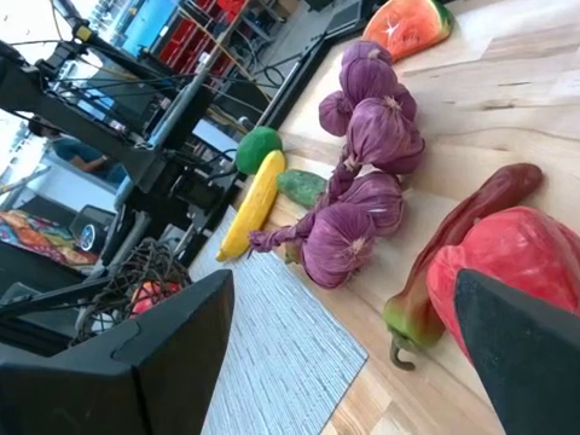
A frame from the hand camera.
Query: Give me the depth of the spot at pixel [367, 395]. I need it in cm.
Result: Approximately 23.9 cm.
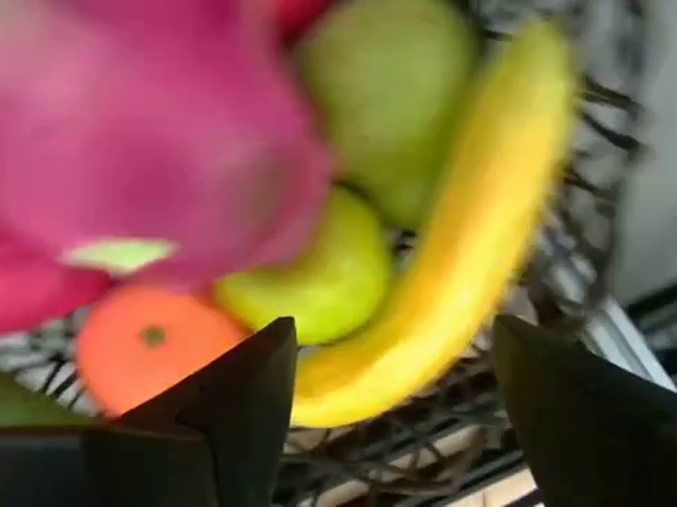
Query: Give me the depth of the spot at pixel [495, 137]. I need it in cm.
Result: Approximately 14.7 cm.
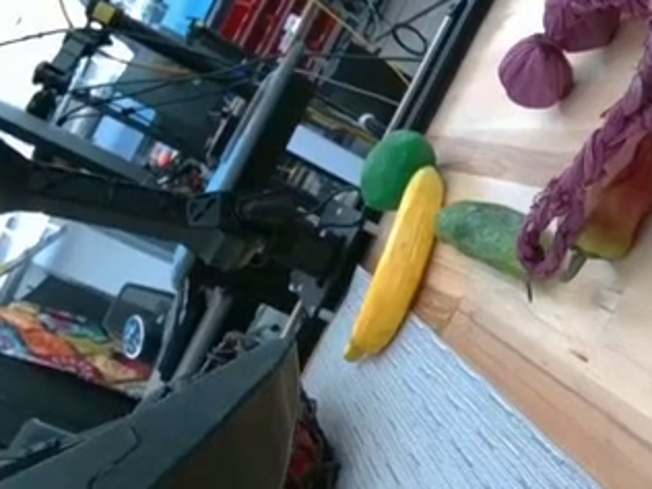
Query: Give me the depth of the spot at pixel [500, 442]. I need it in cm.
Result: Approximately 33.5 cm.
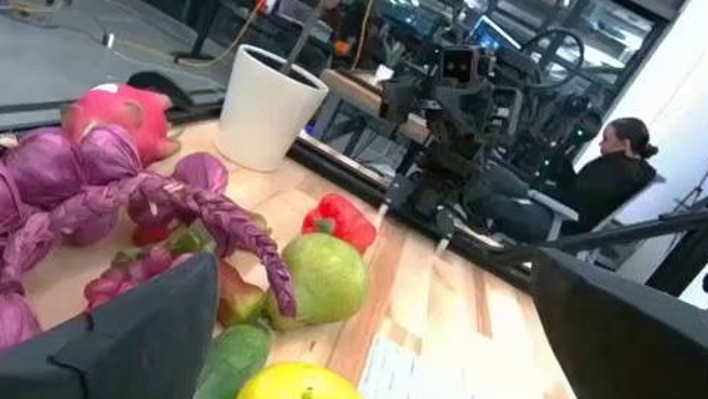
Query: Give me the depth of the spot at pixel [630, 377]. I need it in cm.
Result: Approximately 7.9 cm.
